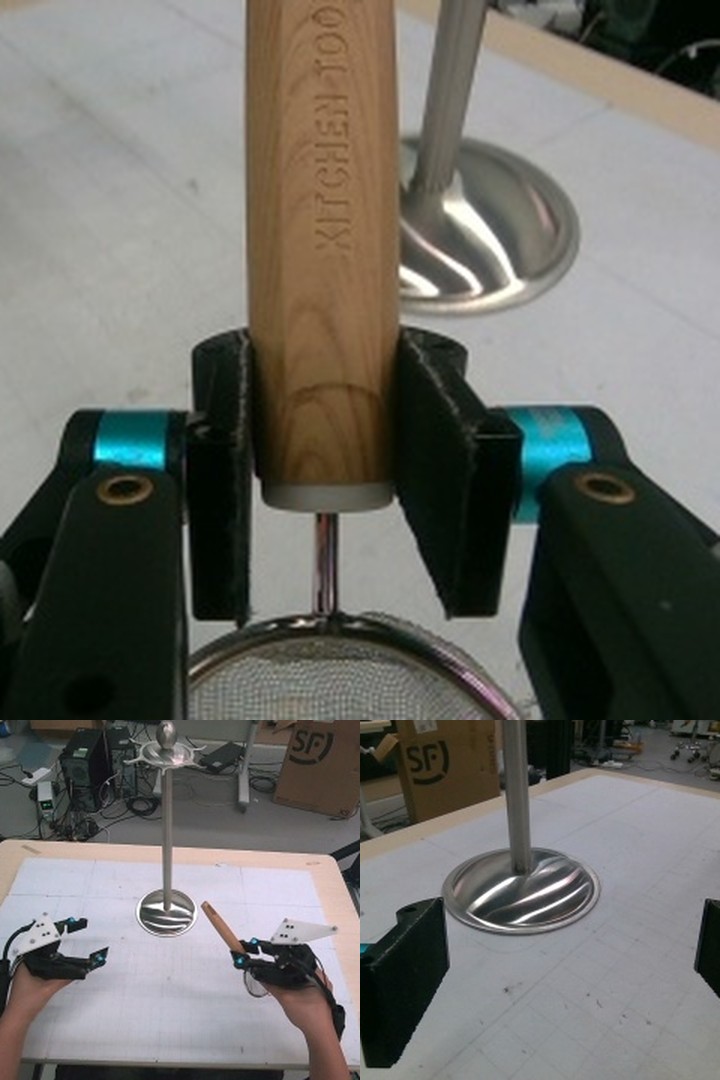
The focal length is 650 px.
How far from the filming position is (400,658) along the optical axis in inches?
3.60

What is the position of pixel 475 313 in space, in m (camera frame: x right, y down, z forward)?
(0.049, -0.021, 0.300)

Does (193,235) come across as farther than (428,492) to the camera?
Yes

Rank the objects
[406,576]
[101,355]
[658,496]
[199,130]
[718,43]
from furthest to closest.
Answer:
1. [718,43]
2. [199,130]
3. [101,355]
4. [406,576]
5. [658,496]

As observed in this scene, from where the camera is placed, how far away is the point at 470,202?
0.343 metres

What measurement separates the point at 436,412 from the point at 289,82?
0.165 ft

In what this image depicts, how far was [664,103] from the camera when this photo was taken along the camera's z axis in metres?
0.449

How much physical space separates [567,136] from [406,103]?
0.098 meters

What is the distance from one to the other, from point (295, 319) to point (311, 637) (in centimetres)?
4.5

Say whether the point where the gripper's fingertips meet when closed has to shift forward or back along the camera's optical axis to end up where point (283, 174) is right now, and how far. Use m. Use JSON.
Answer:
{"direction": "back", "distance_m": 0.019}

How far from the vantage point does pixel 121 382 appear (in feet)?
0.850

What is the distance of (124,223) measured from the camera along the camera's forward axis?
32.5cm

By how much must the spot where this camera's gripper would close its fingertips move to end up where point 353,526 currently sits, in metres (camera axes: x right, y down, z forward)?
(0.006, 0.051, 0.116)

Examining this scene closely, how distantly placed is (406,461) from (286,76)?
0.057 m

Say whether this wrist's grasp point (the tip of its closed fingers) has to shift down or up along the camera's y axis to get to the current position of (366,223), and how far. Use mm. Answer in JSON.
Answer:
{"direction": "up", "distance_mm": 26}

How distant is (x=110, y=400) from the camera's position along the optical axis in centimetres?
25.3

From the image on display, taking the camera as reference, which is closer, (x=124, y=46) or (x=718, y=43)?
(x=124, y=46)

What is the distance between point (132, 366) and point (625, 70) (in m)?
0.406

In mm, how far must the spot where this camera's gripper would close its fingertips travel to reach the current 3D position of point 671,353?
228

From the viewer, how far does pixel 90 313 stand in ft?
0.926

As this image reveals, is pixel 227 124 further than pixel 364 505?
Yes

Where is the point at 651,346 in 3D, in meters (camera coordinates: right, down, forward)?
(0.121, -0.006, 0.296)

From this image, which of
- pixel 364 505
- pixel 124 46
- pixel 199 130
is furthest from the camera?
pixel 124 46

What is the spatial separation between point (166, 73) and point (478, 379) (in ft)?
1.030

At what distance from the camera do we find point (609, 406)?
0.897 feet

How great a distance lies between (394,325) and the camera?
9.9 cm

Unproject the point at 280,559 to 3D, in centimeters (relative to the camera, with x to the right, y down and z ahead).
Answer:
(-2.7, 6.7, 21.9)
